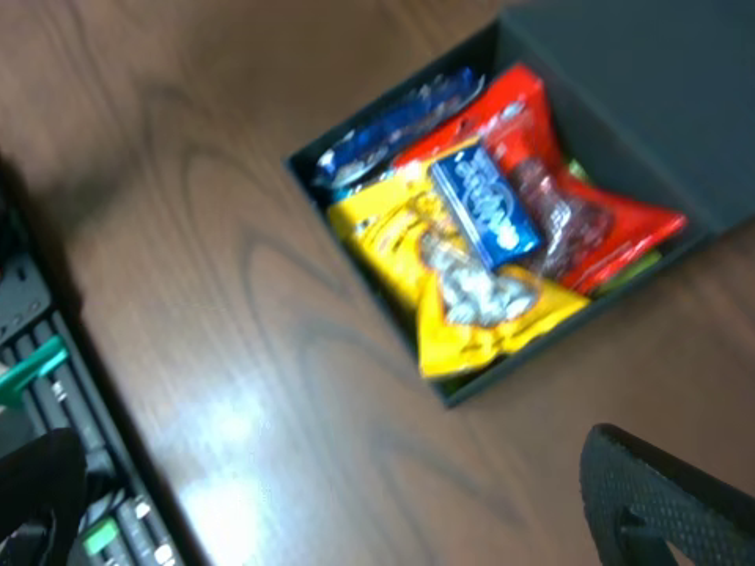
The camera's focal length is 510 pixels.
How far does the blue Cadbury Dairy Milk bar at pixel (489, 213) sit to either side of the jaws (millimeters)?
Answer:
98 millimeters right
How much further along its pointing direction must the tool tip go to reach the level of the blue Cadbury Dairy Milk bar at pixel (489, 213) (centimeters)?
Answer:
22.7 centimeters
